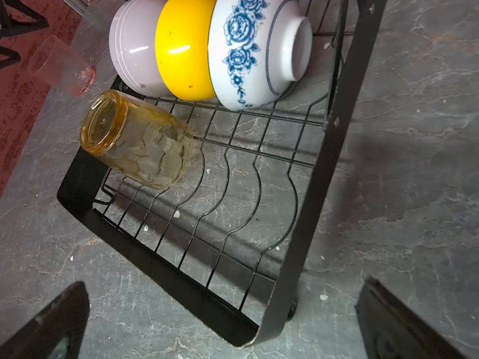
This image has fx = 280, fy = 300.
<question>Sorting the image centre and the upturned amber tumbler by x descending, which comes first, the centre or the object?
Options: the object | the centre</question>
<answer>the centre</answer>
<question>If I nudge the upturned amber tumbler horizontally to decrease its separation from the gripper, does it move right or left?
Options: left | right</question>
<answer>right</answer>
